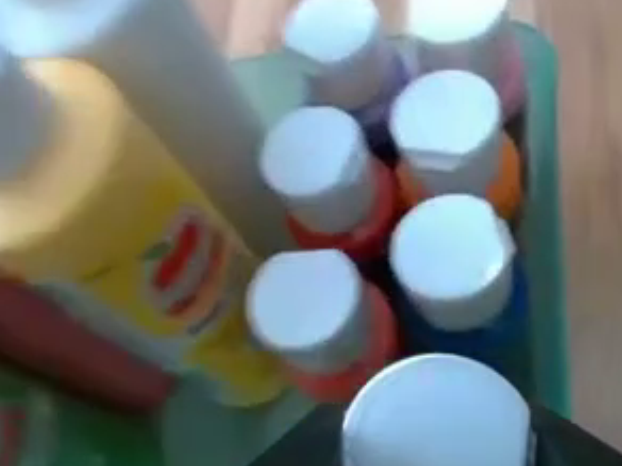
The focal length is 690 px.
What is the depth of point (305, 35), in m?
0.19
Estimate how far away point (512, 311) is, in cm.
17.2
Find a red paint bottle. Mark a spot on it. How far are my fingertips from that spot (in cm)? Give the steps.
Where the fingertips would meet: pixel (435, 453), depth ≈ 11.0 cm
Red paint bottle: pixel (320, 318), depth ≈ 16.0 cm
Forward = object depth − fingertip depth = 16.0 − 11.0 = 5.0 cm
Right of the fingertips ≈ -2.2 cm
Down from the fingertips ≈ -2.3 cm
Straight-line distance = √(forward² + right² + down²) = √(5.0² + (-2.2)² + (-2.3)²) = 5.9 cm
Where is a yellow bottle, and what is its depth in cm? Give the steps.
Pixel: (64, 201)
Edges: (29, 279), (127, 111)
Size in pixels = √((127 − 29)² + (279 − 111)²) = 194 px
Physical size ≈ 4.2 cm
Distance = focal length × physical size / size in pixels = 690 × 4.2 / 194 = 14.9 cm
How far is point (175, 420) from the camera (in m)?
0.27
